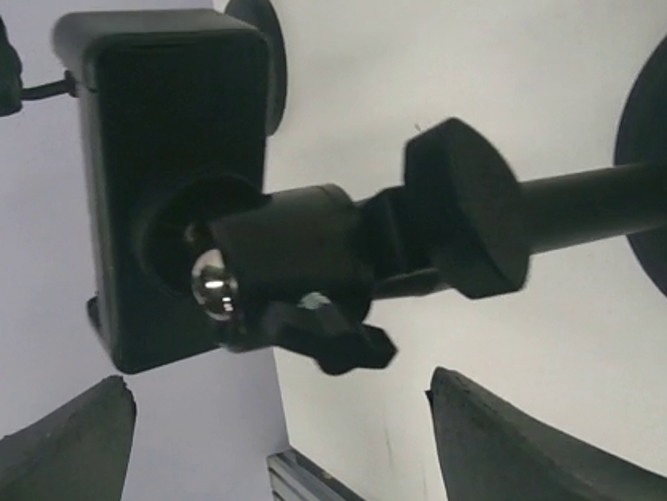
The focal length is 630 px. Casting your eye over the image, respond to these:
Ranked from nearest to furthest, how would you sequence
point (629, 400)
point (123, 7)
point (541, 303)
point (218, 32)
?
point (218, 32) → point (629, 400) → point (541, 303) → point (123, 7)

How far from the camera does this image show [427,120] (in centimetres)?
34.0

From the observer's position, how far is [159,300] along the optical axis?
13.3 centimetres

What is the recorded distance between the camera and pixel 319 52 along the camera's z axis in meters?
0.435

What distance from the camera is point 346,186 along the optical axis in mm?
432

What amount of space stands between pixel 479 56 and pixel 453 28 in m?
0.024

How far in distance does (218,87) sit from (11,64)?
359mm

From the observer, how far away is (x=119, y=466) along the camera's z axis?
12.8 centimetres

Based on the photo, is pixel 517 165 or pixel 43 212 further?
pixel 43 212

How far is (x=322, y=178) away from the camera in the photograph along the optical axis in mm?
462

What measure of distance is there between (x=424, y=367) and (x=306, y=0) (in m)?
0.258

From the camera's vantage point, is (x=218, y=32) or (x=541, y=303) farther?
(x=541, y=303)

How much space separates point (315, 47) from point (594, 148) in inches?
9.45

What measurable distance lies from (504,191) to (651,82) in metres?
0.152

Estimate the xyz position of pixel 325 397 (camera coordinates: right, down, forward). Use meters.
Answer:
(-0.007, 0.126, 0.526)

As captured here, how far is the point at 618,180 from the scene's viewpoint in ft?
0.443

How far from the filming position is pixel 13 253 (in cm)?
58.6

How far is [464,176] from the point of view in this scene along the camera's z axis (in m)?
0.094

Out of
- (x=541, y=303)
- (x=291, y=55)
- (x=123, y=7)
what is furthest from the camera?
(x=123, y=7)

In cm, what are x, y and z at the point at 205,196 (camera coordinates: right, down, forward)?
(-2.6, -1.1, 12.6)

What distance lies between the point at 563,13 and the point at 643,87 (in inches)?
1.98

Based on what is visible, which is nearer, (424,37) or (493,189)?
(493,189)

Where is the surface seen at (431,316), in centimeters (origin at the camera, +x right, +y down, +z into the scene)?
(5.6, 3.9, 36.6)
